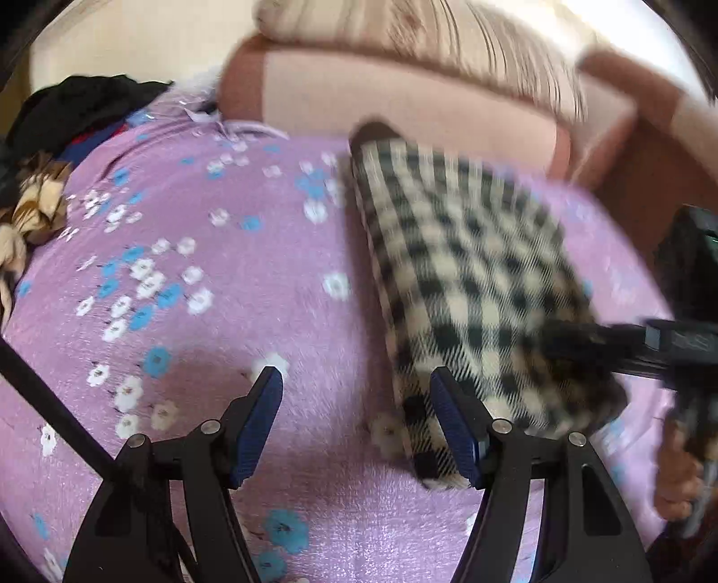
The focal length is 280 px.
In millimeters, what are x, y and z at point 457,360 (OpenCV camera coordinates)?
(50, 30, 128)

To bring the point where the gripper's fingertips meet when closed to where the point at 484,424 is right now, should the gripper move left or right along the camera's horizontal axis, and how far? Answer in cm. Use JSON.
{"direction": "right", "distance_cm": 4.1}

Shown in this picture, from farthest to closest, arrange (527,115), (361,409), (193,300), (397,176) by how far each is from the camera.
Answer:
(527,115) > (397,176) > (193,300) > (361,409)

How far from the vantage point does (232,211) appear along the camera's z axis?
0.827 ft

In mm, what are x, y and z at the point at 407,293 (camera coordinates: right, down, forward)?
(29, -3, 154)

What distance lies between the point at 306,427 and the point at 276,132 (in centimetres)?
46.1

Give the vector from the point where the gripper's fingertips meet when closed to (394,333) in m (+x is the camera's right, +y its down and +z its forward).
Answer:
(0.021, -0.015, 0.026)

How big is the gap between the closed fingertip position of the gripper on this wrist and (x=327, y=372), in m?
0.05

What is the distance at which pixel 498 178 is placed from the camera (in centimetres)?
24.9

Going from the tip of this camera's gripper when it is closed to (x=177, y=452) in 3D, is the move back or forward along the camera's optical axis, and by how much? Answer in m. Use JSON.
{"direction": "back", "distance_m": 0.069}

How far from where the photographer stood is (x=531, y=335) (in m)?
0.16

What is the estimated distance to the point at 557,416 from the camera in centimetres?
12.9

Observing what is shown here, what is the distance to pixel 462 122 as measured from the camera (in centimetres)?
42.3

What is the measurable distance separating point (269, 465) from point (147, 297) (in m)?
0.16

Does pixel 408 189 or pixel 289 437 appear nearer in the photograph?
pixel 289 437

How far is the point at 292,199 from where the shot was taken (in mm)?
277

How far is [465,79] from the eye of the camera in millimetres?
365

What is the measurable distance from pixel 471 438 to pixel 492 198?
0.830 ft

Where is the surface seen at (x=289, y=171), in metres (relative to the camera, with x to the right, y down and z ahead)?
(-0.085, -0.161, 0.313)

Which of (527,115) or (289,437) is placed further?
(527,115)

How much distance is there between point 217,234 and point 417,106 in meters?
0.41

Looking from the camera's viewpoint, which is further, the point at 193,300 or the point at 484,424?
the point at 193,300

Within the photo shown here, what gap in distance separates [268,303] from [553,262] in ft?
0.74

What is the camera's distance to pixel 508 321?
0.506 ft

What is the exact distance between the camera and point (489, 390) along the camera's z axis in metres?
0.13

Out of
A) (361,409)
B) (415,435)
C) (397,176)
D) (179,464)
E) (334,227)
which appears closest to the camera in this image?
(179,464)

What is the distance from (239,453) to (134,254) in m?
0.24
